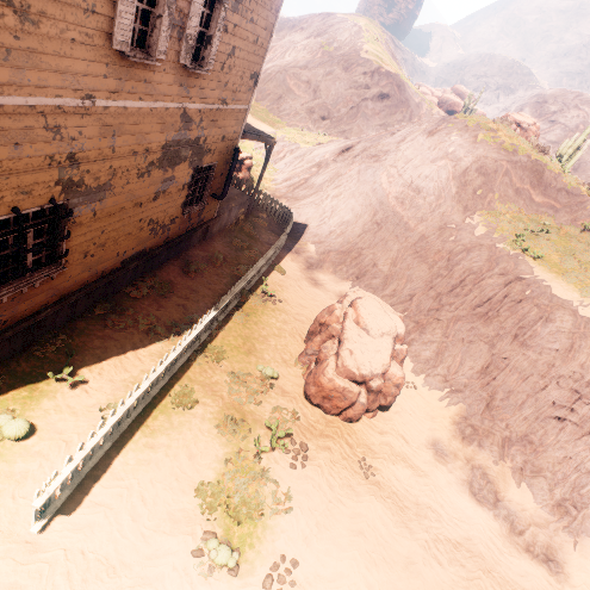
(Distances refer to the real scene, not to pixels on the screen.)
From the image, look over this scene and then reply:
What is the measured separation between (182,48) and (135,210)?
358 centimetres

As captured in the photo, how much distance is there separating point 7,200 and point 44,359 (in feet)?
11.8

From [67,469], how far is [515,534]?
1023 cm

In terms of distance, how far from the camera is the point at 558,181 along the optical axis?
61.9 feet

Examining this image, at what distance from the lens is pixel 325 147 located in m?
26.7

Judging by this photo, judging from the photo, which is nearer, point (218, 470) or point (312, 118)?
point (218, 470)

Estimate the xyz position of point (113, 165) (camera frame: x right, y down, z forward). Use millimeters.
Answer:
(-3515, -2523, 7924)

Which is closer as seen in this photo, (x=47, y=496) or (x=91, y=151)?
(x=47, y=496)

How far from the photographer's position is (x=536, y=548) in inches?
350

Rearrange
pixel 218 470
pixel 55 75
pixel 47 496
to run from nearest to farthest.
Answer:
pixel 47 496 → pixel 55 75 → pixel 218 470

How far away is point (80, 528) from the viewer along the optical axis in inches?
238

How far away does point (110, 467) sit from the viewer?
6.94m

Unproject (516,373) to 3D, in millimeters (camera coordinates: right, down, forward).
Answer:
(7277, 2588, 11844)

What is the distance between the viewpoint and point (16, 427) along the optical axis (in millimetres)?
6679

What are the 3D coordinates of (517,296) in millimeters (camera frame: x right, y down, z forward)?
(7825, 59, 12793)

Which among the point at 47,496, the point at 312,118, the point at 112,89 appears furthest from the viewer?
the point at 312,118

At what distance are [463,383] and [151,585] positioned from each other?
34.5 ft

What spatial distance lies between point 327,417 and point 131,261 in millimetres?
6590

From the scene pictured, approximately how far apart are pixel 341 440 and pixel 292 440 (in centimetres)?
143

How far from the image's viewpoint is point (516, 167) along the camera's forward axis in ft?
61.5

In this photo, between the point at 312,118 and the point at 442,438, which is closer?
the point at 442,438

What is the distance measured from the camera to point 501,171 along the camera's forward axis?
18.2m

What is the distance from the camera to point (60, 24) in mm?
5550
